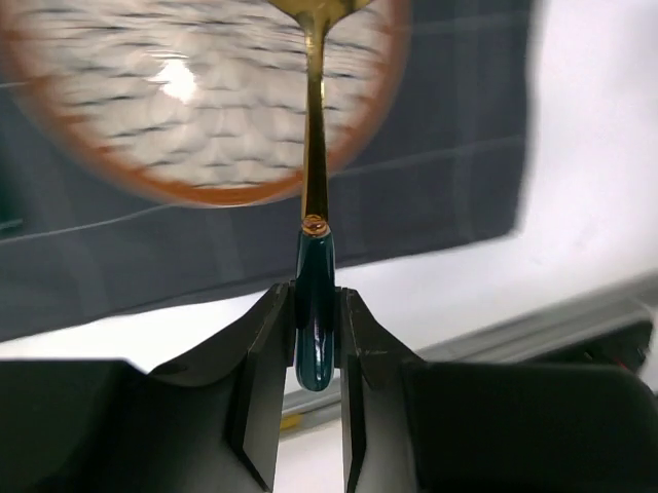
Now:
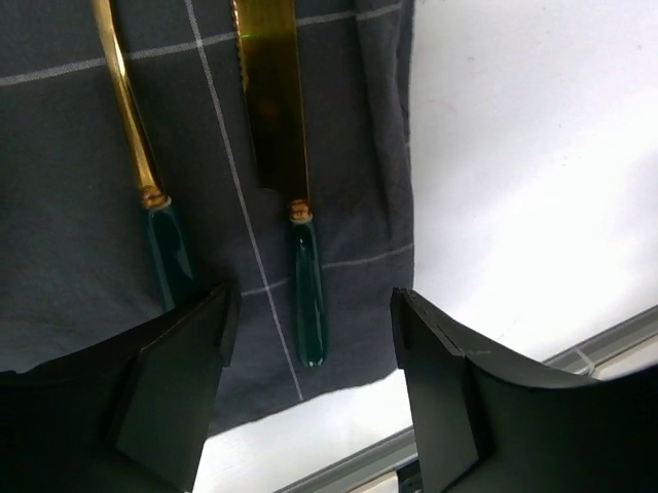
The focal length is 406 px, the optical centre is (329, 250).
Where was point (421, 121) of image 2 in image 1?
[541, 72]
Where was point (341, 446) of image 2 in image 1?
[473, 315]
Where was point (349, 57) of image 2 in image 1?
[518, 35]
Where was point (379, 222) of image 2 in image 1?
[520, 120]
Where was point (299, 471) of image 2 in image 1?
[443, 331]
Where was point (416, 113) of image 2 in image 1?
[539, 68]
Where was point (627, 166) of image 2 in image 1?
[651, 122]
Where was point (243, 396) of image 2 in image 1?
[438, 223]
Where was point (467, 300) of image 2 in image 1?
[559, 199]
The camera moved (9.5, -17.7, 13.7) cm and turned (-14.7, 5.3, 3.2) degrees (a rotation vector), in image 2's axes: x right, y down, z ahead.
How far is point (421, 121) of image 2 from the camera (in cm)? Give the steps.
Match in image 1: (541, 72)
Lens distortion: small
With the camera's turn undone = (541, 72) rotated by (14.7, -5.3, -3.2) degrees = (511, -72)
Parallax in y = -72 - 121 = -193 px
Pixels from centre = -72 - 250 = -322 px
Depth = (focal length * move down - pixels from centre * move ahead) / parallax = (406 * (-17.7) - (-322) * 13.7) / (-193) = (-7186.2 - (-4411.4)) / (-193) = -2774.8 / (-193) = 14.4 cm
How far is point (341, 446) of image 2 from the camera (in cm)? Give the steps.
Match in image 1: (473, 315)
Lens distortion: small
With the camera's turn undone = (473, 315) rotated by (14.7, -5.3, -3.2) degrees = (432, 203)
Parallax in y = 203 - 446 = -243 px
Pixels from centre = 203 - 250 = -47 px
Depth = (focal length * move down - pixels from centre * move ahead) / parallax = (406 * (-17.7) - (-47) * 13.7) / (-243) = (-7186.2 - (-643.9)) / (-243) = -6542.3 / (-243) = 26.9 cm
